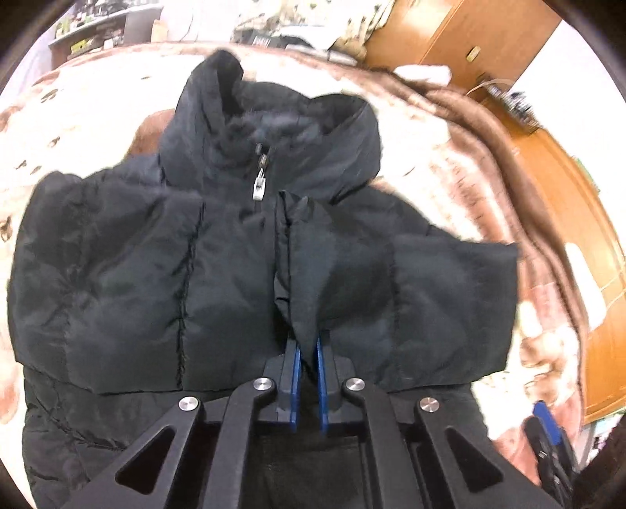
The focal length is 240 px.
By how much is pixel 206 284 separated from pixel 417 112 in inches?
30.69

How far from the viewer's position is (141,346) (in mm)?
121

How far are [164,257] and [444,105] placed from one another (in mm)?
821

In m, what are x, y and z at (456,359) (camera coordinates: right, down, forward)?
(0.128, 0.074, 0.174)

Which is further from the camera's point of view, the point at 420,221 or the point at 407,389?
the point at 420,221

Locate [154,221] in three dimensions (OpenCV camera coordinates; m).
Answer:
(-0.113, -0.038, 0.146)

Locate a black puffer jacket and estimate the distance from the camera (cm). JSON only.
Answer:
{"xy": [157, 274], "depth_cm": 13.8}

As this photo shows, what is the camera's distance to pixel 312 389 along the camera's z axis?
0.425 ft

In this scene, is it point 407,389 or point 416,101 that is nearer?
point 407,389

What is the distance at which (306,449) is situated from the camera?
0.488ft

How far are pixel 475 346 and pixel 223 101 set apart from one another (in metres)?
0.393

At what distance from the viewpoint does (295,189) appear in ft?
0.788

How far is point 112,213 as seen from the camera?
0.129m

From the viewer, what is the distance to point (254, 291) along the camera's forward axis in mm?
162

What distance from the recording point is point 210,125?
217 millimetres

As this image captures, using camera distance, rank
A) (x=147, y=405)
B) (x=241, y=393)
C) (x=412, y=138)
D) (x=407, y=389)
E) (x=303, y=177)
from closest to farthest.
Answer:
(x=241, y=393), (x=147, y=405), (x=407, y=389), (x=303, y=177), (x=412, y=138)

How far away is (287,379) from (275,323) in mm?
84

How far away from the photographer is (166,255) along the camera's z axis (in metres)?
0.144
